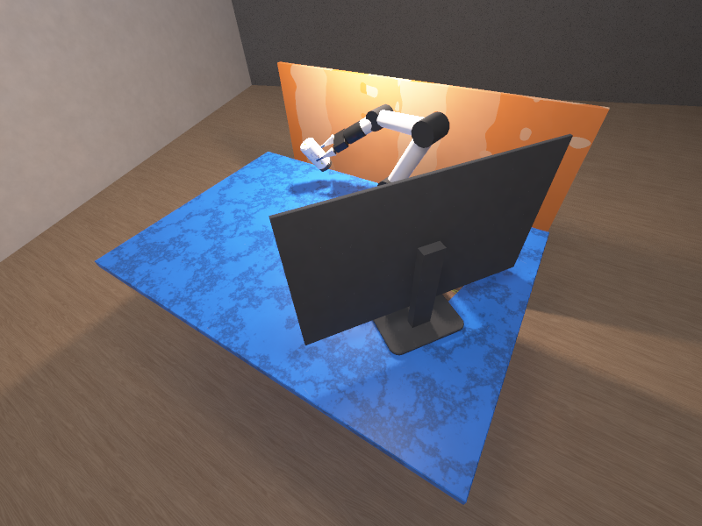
the monitor located at (405, 242) depth (from camera) - 66.5 centimeters
the jar located at (315, 154) camera depth - 126.7 centimeters
pixel (269, 251) distance from viewpoint - 111.9 centimeters
farther of pixel (366, 170) and pixel (497, 205) - pixel (366, 170)
est. distance pixel (269, 251) to pixel (413, 130) - 59.9 centimeters
distance between the monitor located at (405, 242) and the jar located at (315, 154) - 75.3 centimeters
dist pixel (366, 170) to pixel (462, 508) - 142.8 centimeters
